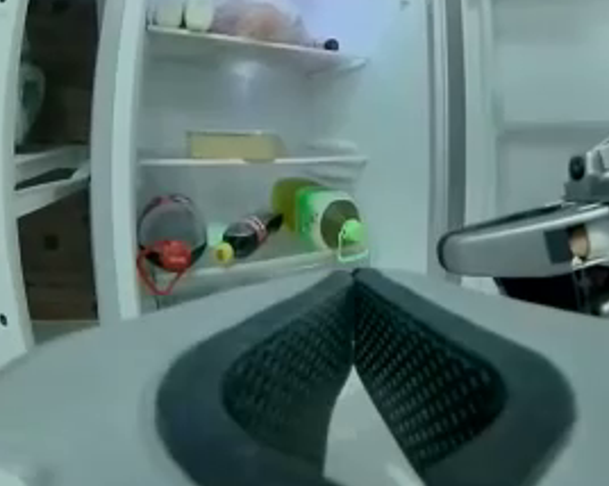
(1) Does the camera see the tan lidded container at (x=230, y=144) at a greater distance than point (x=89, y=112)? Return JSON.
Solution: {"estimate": false}
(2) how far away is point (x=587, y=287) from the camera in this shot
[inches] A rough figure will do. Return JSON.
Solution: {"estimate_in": 8}
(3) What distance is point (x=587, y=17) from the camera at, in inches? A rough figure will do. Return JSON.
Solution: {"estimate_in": 12}
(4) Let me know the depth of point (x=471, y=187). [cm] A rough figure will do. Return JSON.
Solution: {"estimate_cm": 45}
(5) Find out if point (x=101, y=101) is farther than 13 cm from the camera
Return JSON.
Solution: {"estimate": true}
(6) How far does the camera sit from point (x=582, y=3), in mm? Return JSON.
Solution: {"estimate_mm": 288}
